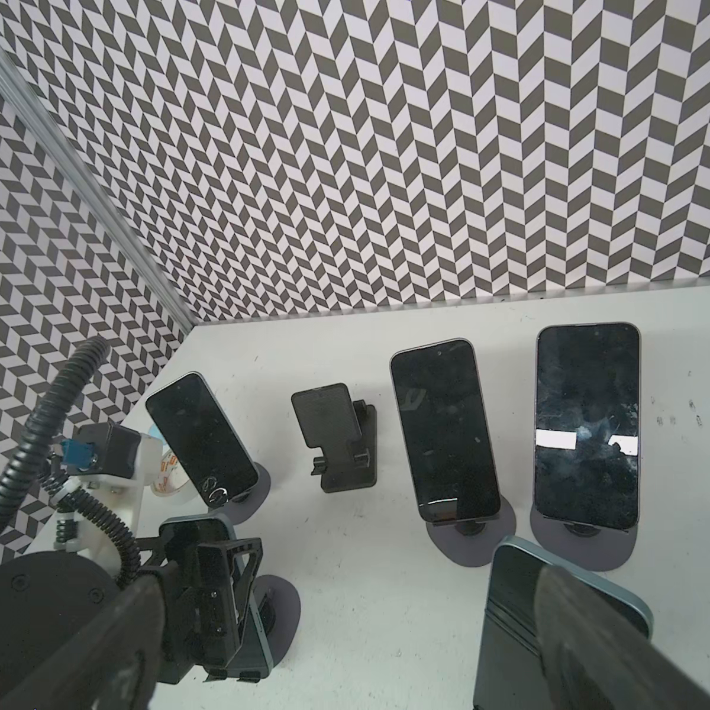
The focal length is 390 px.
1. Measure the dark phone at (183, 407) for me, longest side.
The span of the dark phone at (183, 407) along its longest direction is 14.6 cm.
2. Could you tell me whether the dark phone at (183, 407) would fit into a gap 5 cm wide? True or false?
false
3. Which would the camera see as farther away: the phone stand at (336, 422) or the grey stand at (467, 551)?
Out of the phone stand at (336, 422) and the grey stand at (467, 551), the one further from the camera is the phone stand.
